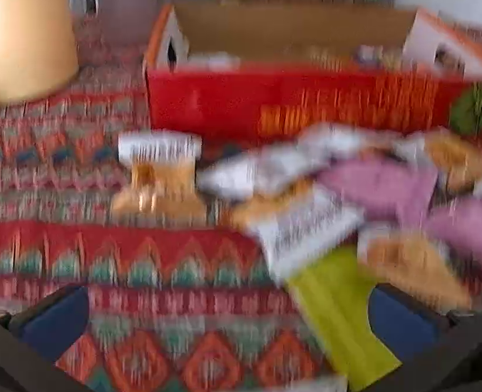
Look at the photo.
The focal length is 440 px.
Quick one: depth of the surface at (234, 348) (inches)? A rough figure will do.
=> 8 inches
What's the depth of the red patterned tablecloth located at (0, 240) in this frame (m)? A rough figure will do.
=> 0.26 metres
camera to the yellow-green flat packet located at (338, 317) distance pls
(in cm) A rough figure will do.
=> 20 centimetres
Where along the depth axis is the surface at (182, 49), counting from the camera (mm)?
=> 480 millimetres
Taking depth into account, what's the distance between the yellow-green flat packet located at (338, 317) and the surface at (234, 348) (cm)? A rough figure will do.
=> 5 centimetres
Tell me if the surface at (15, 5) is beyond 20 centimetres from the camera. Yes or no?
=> Yes
